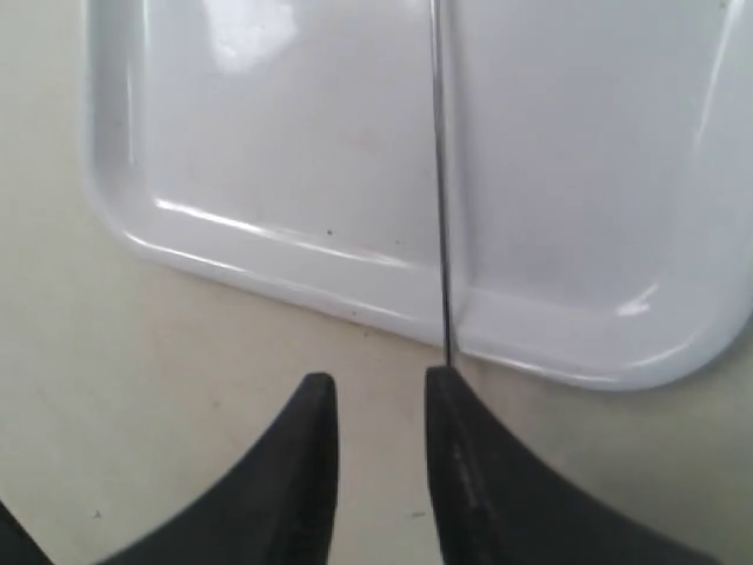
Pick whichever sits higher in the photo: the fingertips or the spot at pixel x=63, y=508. In the photo, the fingertips appear higher than the spot at pixel x=63, y=508.
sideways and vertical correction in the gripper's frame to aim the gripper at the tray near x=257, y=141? Go 3.6 cm to the left and 4.5 cm up.
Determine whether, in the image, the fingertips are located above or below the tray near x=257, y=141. The fingertips appear below the tray near x=257, y=141 in the image.
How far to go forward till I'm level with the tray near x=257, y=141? Looks like 7.7 cm.
